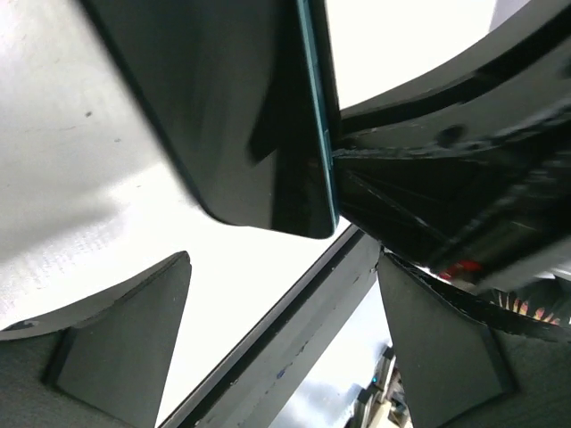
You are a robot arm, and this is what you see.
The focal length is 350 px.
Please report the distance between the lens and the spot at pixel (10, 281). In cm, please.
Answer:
12.2 cm, roughly.
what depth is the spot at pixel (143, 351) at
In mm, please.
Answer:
It's 102 mm away.
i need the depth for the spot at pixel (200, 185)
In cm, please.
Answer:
It's about 17.1 cm away.
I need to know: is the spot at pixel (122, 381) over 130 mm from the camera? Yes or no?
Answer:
No.
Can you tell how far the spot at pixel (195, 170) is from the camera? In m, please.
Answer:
The depth is 0.162 m.
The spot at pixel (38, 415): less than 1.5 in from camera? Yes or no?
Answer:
No.
